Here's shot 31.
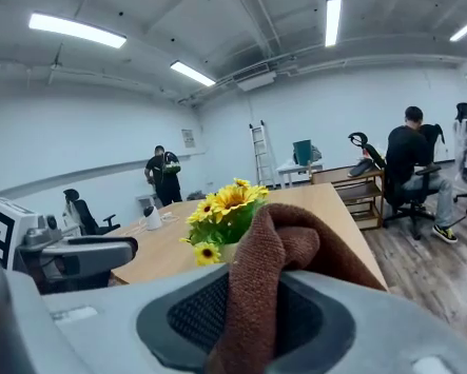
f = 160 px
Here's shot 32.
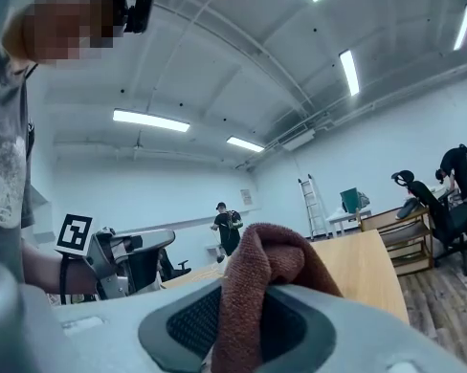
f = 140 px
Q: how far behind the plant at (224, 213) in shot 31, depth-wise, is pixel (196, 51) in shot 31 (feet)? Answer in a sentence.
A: The depth gap between the plant at (224, 213) in shot 31 and the farther pixel (196, 51) in shot 31 is 8.1 feet.
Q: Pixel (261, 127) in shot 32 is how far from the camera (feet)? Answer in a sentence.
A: Relative to the camera, pixel (261, 127) in shot 32 sits at a depth of 13.1 feet.
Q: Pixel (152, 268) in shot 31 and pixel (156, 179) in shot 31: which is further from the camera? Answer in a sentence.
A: Of pixel (152, 268) in shot 31 and pixel (156, 179) in shot 31, the camera is farther from pixel (156, 179) in shot 31.
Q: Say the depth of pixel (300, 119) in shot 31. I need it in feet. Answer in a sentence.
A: In camera coordinates, pixel (300, 119) in shot 31 has a depth of 12.1 feet.
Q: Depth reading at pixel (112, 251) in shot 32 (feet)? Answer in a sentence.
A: The camera sees pixel (112, 251) in shot 32 at a depth of 0.6 feet.
